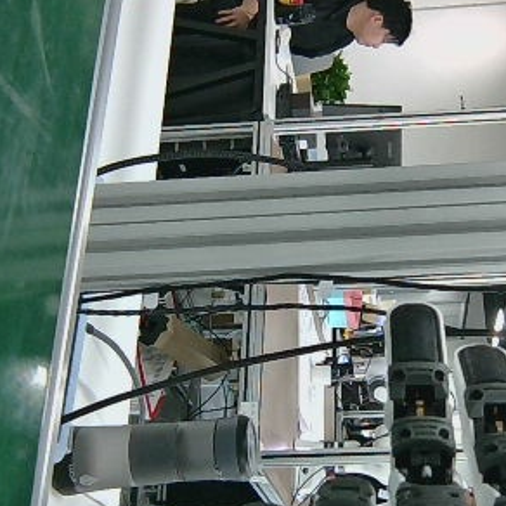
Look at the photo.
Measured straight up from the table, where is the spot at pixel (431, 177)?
approximately 15.4 centimeters
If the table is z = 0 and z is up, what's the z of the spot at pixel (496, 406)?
approximately 15.1 centimeters
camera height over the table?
approximately 12.1 centimeters
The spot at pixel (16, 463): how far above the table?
approximately 0.0 centimeters
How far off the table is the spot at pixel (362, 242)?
approximately 11.1 centimeters
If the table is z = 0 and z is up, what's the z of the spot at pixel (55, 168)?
approximately 0.0 centimeters
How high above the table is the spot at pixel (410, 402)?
approximately 12.7 centimeters
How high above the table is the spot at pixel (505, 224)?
approximately 19.4 centimeters
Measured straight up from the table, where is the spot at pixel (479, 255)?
approximately 17.8 centimeters
